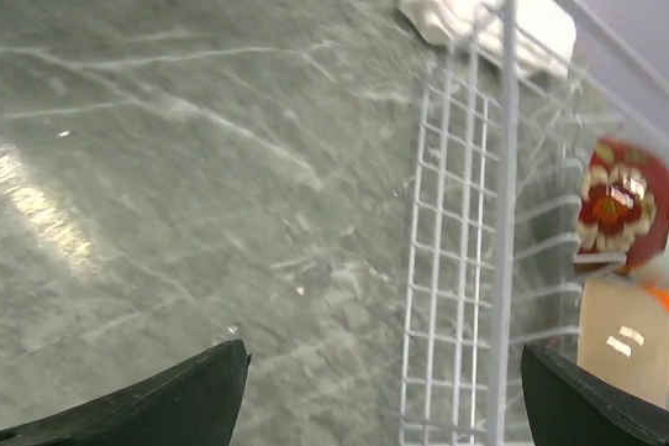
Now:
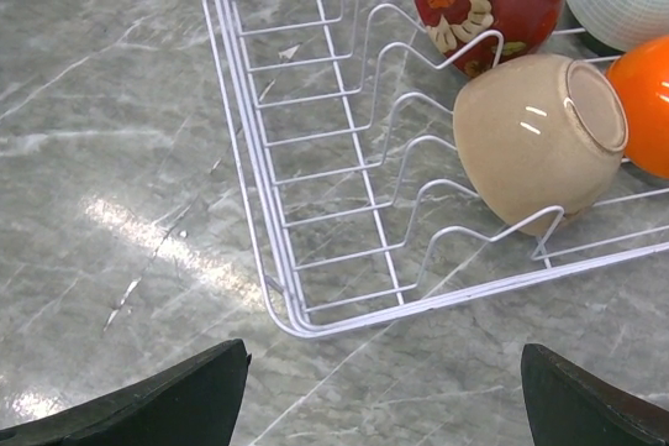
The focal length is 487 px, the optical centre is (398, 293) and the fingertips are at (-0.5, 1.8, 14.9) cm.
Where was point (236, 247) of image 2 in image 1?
[343, 326]
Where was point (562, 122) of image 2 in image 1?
[659, 351]
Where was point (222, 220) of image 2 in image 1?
[339, 291]
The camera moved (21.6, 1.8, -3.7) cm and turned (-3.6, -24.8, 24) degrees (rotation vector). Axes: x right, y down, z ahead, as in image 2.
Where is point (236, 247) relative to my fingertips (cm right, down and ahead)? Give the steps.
Match in image 1: (343, 326)
Lens distortion: small
Without the rotation = (343, 326) rotated by (3.6, 24.8, -24) degrees = (566, 271)
Parallax in x = 566 - 236 = 330 px
Pixels from centre = 566 - 398 = 168 px
Depth = (focal length · move right - pixels from centre · move ahead) / parallax = (487 · 21.6 - 168 · (-3.7)) / 330 = (10519.2 - (-621.6)) / 330 = 11140.8 / 330 = 33.8 cm
Right of the camera = (x - centre x) · depth / focal length = (236 - 398) · 33.8 / 487 = -11.2 cm
Down from the camera = (y - centre y) · depth / focal length = (247 - 293) · 33.8 / 487 = -3.2 cm
From the fingertips = (right, down, depth) - fingertips = (-11.2, -3.2, 33.8) - (-0.5, 1.8, 14.9) = (-10.7, -5.0, 18.9) cm
Between the fingers? no
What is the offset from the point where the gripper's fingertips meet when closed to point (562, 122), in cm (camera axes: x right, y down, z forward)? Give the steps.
Match in image 1: (659, 351)
Lens distortion: small
Without the rotation = (659, 351) rotated by (3.6, 24.8, -24) degrees = (1032, 119)
Parallax in x = 1032 - 562 = 470 px
Pixels from centre = 1032 - 398 = 634 px
Depth = (focal length · move right - pixels from centre · move ahead) / parallax = (487 · 21.6 - 634 · (-3.7)) / 470 = (10519.2 - (-2345.8)) / 470 = 12865 / 470 = 27.4 cm
Right of the camera = (x - centre x) · depth / focal length = (562 - 398) · 27.4 / 487 = 9.2 cm
Down from the camera = (y - centre y) · depth / focal length = (122 - 293) · 27.4 / 487 = -9.6 cm
From the fingertips = (right, down, depth) - fingertips = (9.2, -9.6, 27.4) - (-0.5, 1.8, 14.9) = (9.7, -11.4, 12.5) cm
Between the fingers? no
